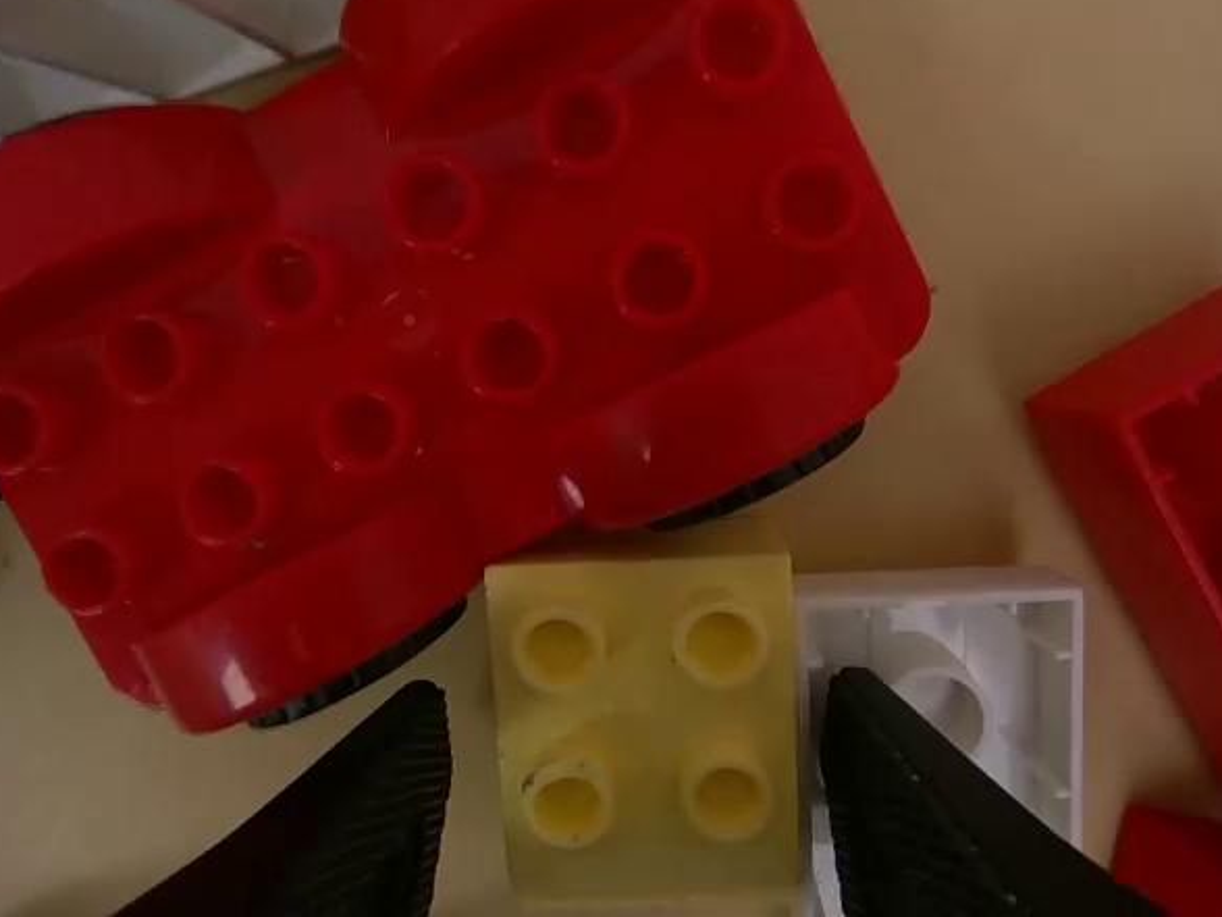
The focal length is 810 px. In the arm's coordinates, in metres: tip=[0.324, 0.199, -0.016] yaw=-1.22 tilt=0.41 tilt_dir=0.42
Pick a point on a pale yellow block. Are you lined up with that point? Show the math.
Pale yellow block: at (649, 718)
Going straight down, the gripper lands at: (639, 720)
Offset right in the picture ≈ 0.002 m
Offset up in the picture ≈ 0.005 m
Picture right, in the arm's axes = (cos(yaw), sin(yaw)) = (cos(-1.22), sin(-1.22)) = (0.344, -0.939)
Picture up, in the arm's axes = (-sin(yaw), cos(yaw)) = (0.939, 0.344)
Move = offset right * picture right + offset up * picture up = 0.002 * (0.344, -0.939) + 0.005 * (0.939, 0.344) = (0.005, 0.000) m
Goal = tip + move = (0.324, 0.199) + (0.005, 0.000) = (0.329, 0.199) m
Distance to move = sqrt(0.005^2 + 0.000^2) = 0.005 m
Lined up (within 0.02 m)? 0.005 < 0.02, so yes
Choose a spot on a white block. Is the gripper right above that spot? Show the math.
White block: at (1052, 718)
Going straight down, the gripper lands at: (639, 720)
Offset right in the picture ≈ 0.050 m
Offset up in the picture ≈ -0.001 m
Picture right, in the arm's axes = (cos(yaw), sin(yaw)) = (cos(-1.22), sin(-1.22)) = (0.344, -0.939)
Picture up, in the arm's axes = (-sin(yaw), cos(yaw)) = (0.939, 0.344)
Move = offset right * picture right + offset up * picture up = 0.050 * (0.344, -0.939) + (-0.001) * (0.939, 0.344) = (0.016, -0.047) m
Goal = tip + move = (0.324, 0.199) + (0.016, -0.047) = (0.340, 0.152) m
Distance to move = sqrt(0.016^2 + (-0.047)^2) = 0.050 m
Lined up (within 0.02 m)? 0.050 >= 0.02, so no
